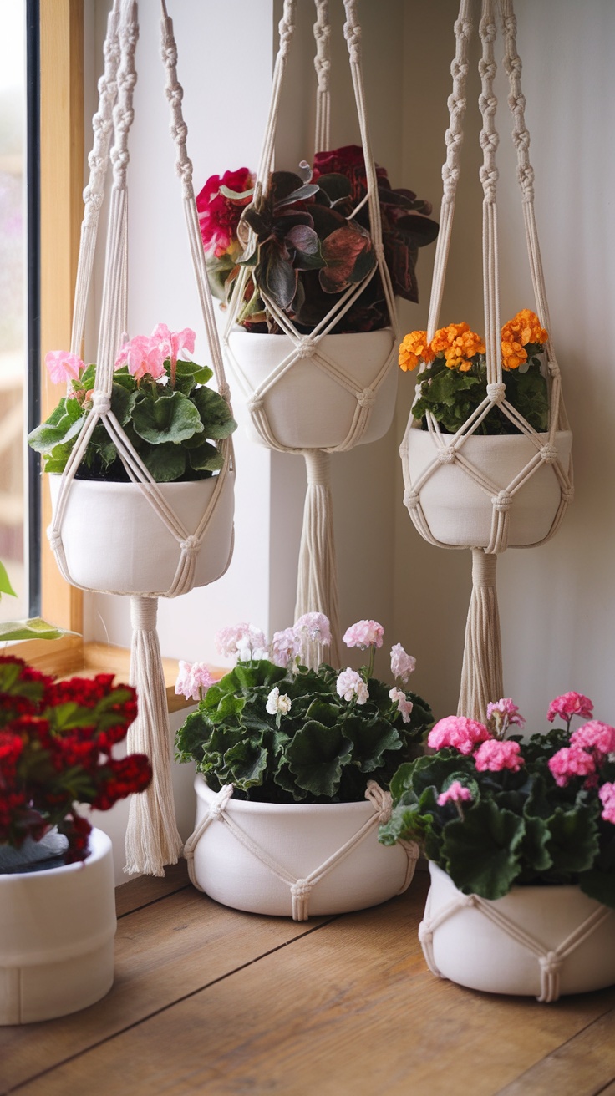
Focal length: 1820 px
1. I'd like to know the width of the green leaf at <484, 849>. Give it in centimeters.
Approx. 7.7 centimeters
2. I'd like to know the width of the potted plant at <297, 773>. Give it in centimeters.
Approx. 19.2 centimeters
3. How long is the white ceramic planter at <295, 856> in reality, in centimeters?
Approx. 19.6 centimeters
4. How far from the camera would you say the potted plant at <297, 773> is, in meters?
Approx. 1.627 meters
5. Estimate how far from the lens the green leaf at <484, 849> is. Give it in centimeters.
Approx. 149.1 centimeters
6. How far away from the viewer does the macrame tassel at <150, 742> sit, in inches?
Approx. 65.4 inches
